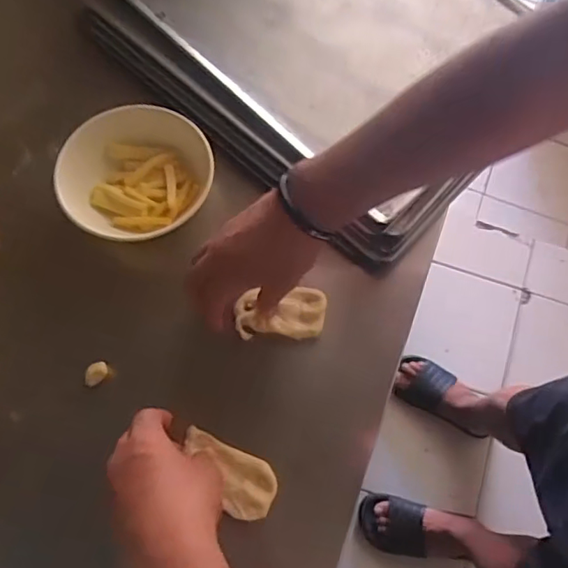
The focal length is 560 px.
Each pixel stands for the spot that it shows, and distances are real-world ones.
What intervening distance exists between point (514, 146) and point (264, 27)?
0.350m

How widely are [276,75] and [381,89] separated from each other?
4.45 inches

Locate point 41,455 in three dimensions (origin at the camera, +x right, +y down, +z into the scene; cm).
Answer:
(-21.7, 15.6, 54.7)

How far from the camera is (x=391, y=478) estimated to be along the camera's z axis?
122.9 cm

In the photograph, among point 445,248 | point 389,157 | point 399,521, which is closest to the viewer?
point 389,157

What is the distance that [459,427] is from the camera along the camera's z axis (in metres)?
1.244

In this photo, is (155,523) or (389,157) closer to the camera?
(155,523)

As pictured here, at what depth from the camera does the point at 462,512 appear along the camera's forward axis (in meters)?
1.198

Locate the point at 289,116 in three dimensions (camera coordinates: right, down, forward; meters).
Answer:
(0.009, -0.176, 0.586)

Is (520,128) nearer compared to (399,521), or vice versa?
(520,128)

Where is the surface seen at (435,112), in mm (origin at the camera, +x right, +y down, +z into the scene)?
(110, -123, 390)

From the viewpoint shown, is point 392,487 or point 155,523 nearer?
point 155,523

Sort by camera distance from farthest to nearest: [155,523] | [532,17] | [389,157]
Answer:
1. [389,157]
2. [155,523]
3. [532,17]

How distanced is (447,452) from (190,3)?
1.034 m

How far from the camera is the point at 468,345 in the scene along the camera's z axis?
1.348 meters

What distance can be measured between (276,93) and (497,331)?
0.999m

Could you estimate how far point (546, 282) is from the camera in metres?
1.403

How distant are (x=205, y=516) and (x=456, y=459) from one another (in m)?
0.974

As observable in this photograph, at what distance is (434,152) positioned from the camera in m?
0.409

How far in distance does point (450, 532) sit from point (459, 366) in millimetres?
376

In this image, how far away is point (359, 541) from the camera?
1199 mm

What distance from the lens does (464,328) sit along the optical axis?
4.471 feet

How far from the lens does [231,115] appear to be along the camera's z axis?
596 millimetres
